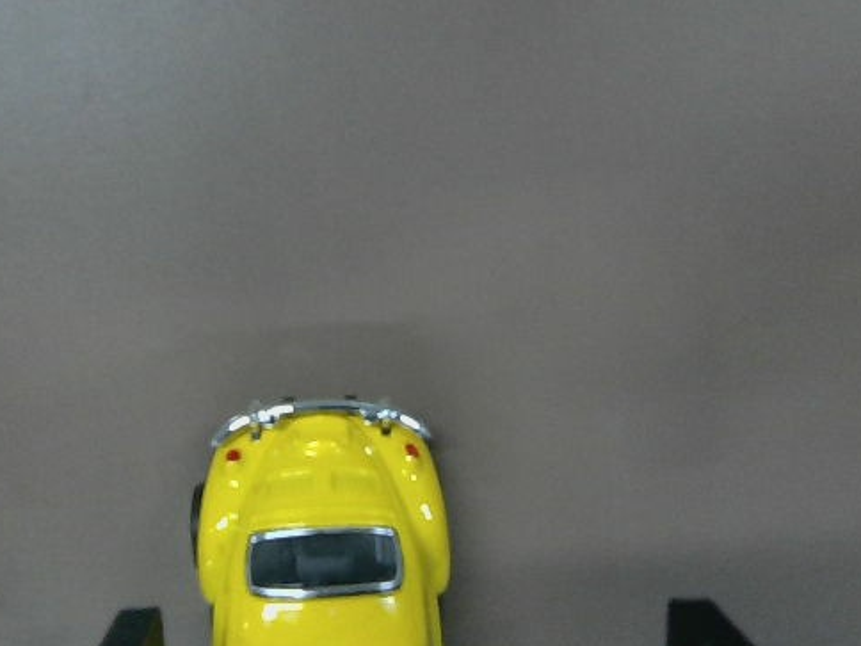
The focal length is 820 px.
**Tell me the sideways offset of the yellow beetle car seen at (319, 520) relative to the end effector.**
left: 1.7 centimetres

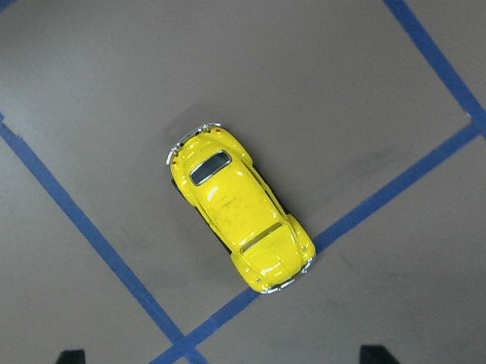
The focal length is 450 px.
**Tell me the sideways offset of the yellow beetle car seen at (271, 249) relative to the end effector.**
right: 3.9 centimetres

